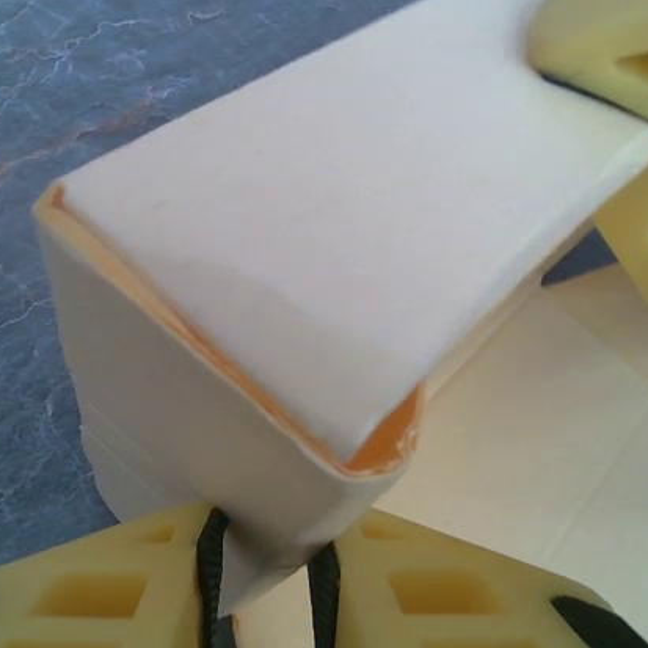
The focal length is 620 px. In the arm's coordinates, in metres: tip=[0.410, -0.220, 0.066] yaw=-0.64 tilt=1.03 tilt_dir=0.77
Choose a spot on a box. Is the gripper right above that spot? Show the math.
Box: at (360, 223)
Going straight down, the gripper lands at: (265, 529)
Gap right in the image ≈ 0.000 m
Gap up in the image ≈ 0.022 m
Image right, in the arm's axes = (cos(yaw), sin(yaw)) = (cos(-0.64), sin(-0.64)) = (0.802, -0.597)
Image up, in the arm's axes = (-sin(yaw), cos(yaw)) = (0.597, 0.802)
Move = gap right × image right + gap up × image up = 0.000 × (0.802, -0.597) + 0.022 × (0.597, 0.802) = (0.013, 0.018) m
Goal = tip + move = (0.410, -0.220) + (0.013, 0.018) = (0.423, -0.202) m
Distance to move = √(0.013² + 0.018²) = 0.022 m
Lined up (within 0.02 m)? 0.022 ≥ 0.02, so no
